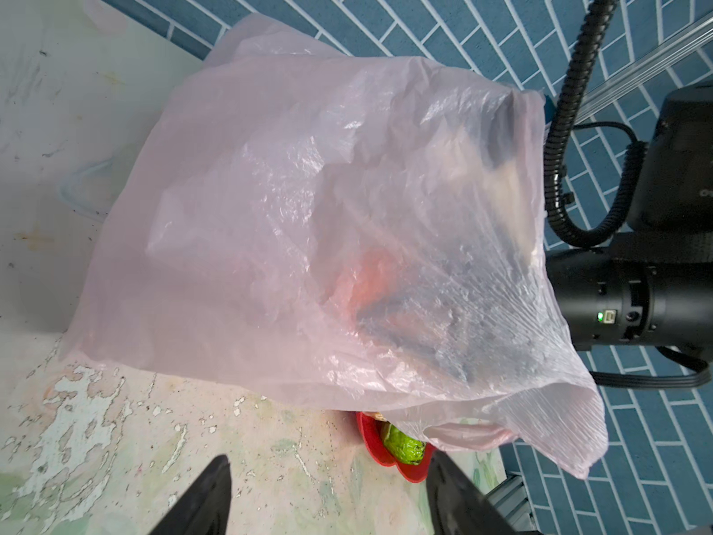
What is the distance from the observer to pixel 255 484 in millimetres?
302

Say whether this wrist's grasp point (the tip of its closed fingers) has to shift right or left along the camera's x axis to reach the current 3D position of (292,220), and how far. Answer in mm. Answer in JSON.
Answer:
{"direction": "left", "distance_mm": 23}

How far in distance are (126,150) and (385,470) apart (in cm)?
53.2

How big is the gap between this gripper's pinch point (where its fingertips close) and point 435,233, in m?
0.107

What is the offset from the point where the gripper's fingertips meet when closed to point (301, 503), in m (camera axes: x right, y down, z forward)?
(-0.056, 0.202, 0.242)

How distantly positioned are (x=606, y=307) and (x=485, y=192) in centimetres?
9.4

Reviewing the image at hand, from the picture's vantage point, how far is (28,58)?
0.997ft

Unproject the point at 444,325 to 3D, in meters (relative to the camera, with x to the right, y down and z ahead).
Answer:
(0.042, 0.027, 0.148)

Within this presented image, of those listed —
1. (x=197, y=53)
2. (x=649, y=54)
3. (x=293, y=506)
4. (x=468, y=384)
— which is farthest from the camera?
(x=649, y=54)

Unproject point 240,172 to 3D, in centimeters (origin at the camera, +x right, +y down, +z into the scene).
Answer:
(-5.5, -4.1, 14.0)

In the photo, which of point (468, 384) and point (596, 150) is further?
point (596, 150)

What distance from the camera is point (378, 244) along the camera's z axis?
0.484ft

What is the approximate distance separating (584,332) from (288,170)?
0.183m

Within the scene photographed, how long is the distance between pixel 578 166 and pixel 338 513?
87.5 centimetres

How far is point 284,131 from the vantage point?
0.482ft

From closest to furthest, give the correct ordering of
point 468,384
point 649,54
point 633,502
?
point 468,384 → point 633,502 → point 649,54

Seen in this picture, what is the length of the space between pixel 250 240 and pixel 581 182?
0.890 meters

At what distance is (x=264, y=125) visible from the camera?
0.477 ft

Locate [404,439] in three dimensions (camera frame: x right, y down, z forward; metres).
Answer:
(0.066, 0.227, 0.413)

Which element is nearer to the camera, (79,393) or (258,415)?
(79,393)

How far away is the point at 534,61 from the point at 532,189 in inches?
26.67

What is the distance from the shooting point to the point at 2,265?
0.227 metres

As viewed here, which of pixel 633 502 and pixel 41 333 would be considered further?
pixel 633 502

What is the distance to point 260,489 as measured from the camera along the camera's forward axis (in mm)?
304

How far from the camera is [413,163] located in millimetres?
156

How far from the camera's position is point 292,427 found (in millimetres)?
358

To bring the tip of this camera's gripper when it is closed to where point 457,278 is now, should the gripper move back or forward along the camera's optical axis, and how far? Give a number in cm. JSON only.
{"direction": "forward", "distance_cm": 6.1}
